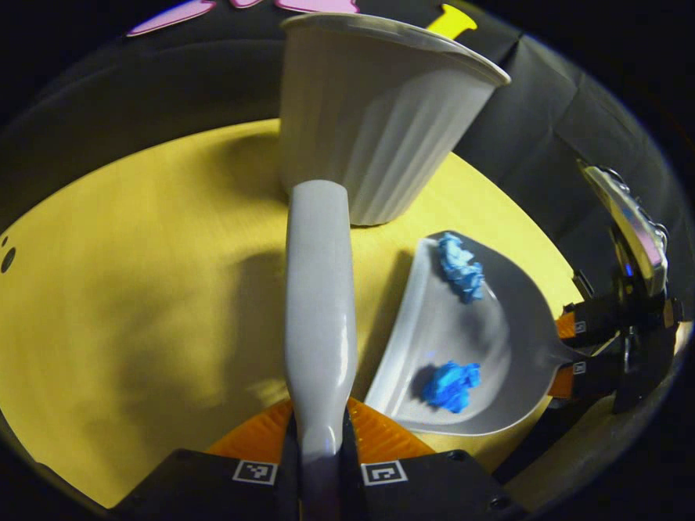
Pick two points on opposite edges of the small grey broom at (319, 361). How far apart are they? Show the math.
True size ≈ 3.2 cm
Edge pixels: (286, 361), (355, 361)
Apparent size = 355 − 286 = 69 px
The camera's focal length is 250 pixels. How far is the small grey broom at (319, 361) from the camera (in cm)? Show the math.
Distance from the camera = focal length × true size ÷ apparent size = 250 × 3.2 ÷ 69 = 11.6 cm
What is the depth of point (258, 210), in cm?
26.9
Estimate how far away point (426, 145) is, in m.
0.170
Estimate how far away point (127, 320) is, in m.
0.183
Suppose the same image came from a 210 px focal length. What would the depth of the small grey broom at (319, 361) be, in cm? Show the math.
Distance from the camera = focal length × true size ÷ apparent size = 210 × 3.2 ÷ 69 = 9.7 cm
